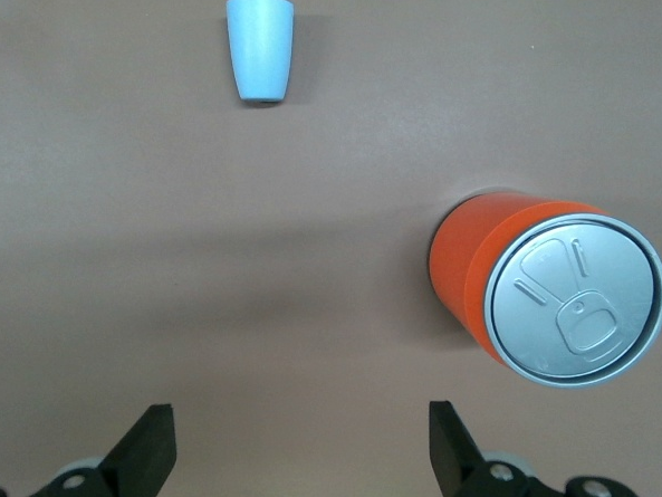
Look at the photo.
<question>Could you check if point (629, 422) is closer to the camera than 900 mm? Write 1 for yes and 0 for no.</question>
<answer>1</answer>
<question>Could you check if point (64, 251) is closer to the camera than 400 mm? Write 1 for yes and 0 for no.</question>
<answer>0</answer>
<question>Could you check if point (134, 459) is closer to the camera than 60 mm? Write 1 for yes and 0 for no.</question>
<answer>0</answer>
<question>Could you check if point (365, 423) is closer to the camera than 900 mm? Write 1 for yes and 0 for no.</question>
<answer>1</answer>
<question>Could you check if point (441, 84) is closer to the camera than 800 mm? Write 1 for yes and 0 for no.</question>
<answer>1</answer>
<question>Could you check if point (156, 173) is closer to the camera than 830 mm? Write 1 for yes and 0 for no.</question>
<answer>1</answer>
